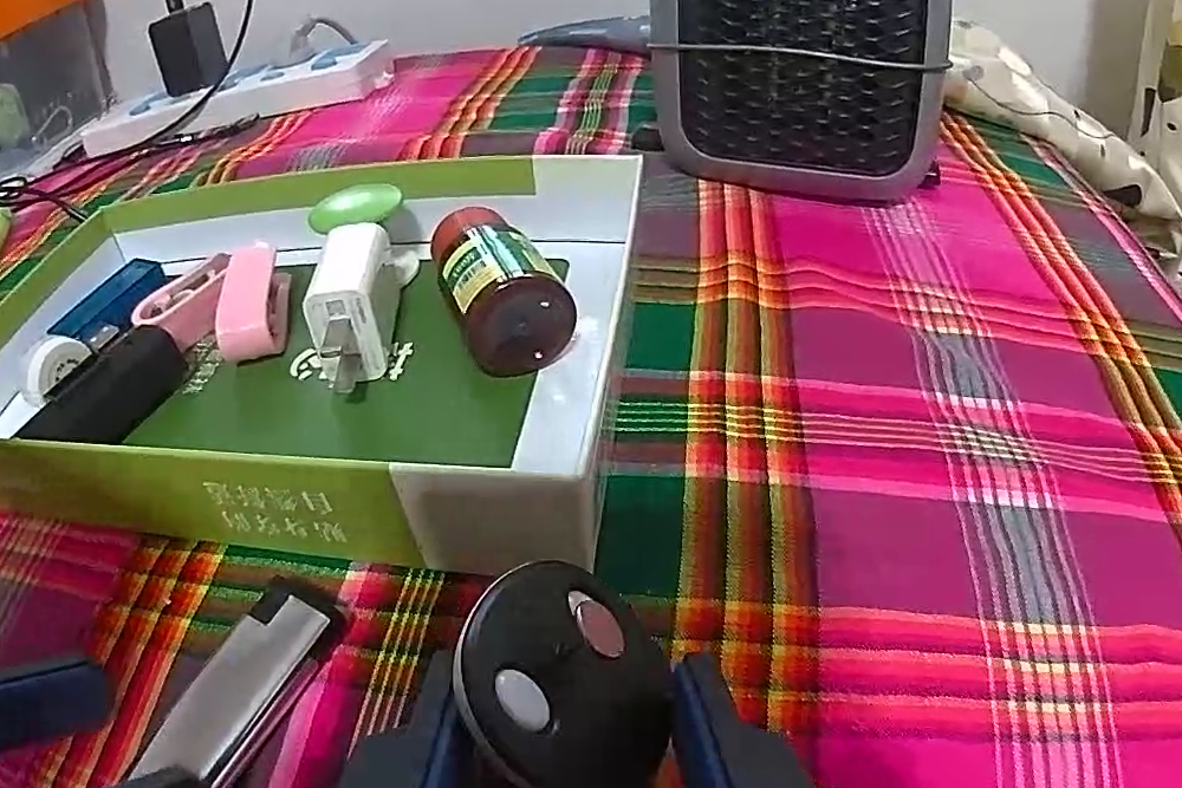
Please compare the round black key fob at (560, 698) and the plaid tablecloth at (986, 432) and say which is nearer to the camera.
the round black key fob

